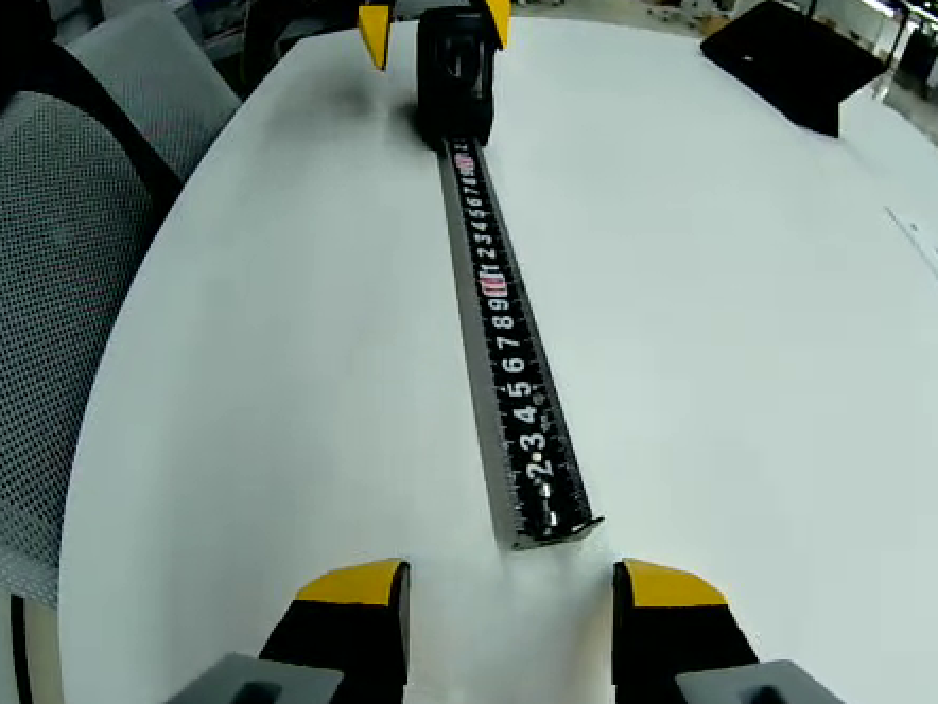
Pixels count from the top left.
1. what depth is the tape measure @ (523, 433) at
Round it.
It's 14 cm away.
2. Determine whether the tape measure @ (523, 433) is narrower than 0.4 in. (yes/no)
no
